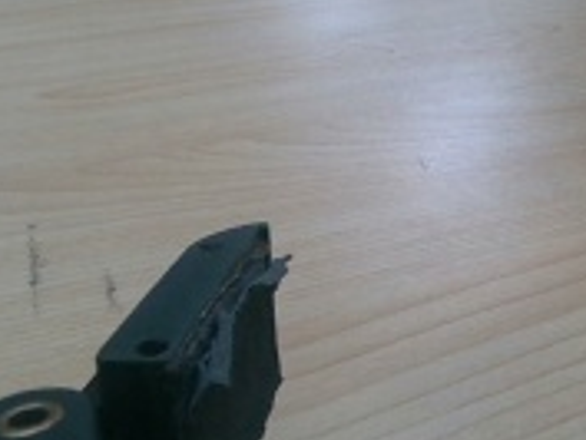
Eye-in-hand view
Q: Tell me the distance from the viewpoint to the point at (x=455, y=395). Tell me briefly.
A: The distance between the lens and the point at (x=455, y=395) is 19.7 centimetres.
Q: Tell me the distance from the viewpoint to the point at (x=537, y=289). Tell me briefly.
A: The distance between the lens and the point at (x=537, y=289) is 22.7 centimetres.
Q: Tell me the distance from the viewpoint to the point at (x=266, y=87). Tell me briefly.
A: The distance between the lens and the point at (x=266, y=87) is 32.0 centimetres.
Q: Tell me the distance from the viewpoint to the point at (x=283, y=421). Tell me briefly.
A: The distance between the lens and the point at (x=283, y=421) is 19.3 centimetres.
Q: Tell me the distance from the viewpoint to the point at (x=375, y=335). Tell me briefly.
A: The distance between the lens and the point at (x=375, y=335) is 21.4 centimetres.
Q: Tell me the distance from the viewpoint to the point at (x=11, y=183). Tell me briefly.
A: The distance between the lens and the point at (x=11, y=183) is 27.0 centimetres.
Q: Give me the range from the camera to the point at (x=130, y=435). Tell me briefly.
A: Relative to the camera, the point at (x=130, y=435) sits at a depth of 7.3 centimetres.
